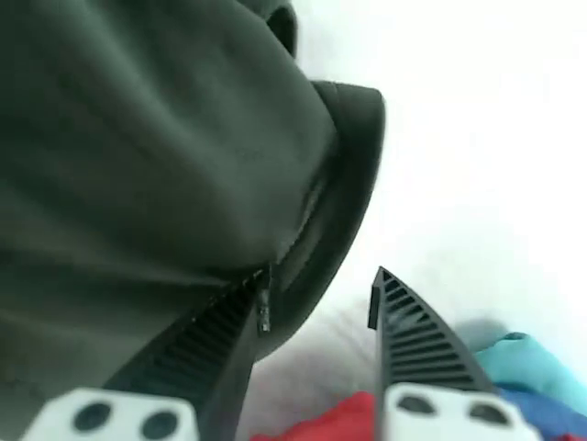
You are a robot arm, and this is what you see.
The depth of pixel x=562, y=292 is 7.0 in.
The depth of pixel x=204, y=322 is 4.1 in.
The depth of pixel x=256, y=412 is 7.0 in.
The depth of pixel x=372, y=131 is 5.8 in.
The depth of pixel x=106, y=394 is 2.9 in.
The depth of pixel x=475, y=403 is 3.0 in.
